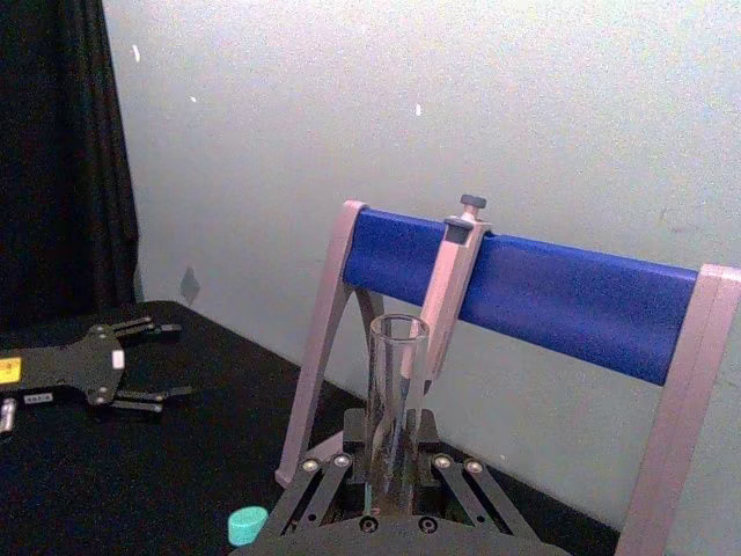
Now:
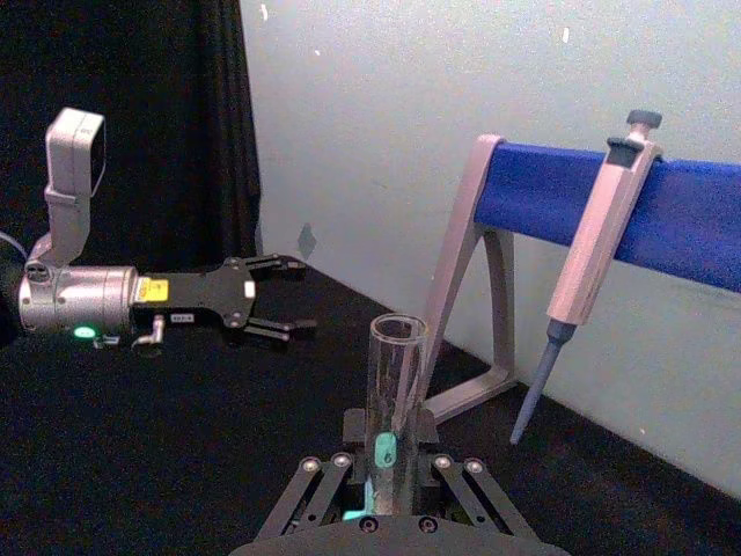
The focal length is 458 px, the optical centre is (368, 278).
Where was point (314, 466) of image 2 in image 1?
on the gripper
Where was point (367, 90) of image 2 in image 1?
[244, 142]
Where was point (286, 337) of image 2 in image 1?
[159, 408]
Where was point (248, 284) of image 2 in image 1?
[116, 353]
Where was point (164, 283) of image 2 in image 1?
[17, 361]
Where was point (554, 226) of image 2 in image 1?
[408, 288]
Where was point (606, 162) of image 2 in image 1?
[445, 238]
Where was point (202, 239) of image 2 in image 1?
[70, 286]
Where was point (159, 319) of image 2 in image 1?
[9, 403]
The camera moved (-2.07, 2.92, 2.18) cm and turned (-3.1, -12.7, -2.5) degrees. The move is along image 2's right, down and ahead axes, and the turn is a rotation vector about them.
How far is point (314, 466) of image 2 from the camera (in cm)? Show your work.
Match in image 1: it moves with the camera, so can't triangulate
Depth ≈ 13.4 cm
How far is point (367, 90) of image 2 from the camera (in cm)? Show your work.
Match in image 1: (244, 142)
Lens distortion: small
Corrected for the turn = (244, 142) rotated by (3.1, 12.7, 2.5) degrees = (354, 116)
Shift in y = 116 − 90 = 26 px
Pixels from centre = 116 − 278 = -162 px
Depth = (focal length × move down − pixels from centre × move ahead) ÷ shift = (458 × 2.92 − (-162) × 2.18) ÷ 26 = (1337.36 − (-353.16)) ÷ 26 = 1690.52 ÷ 26 = 65.0 cm
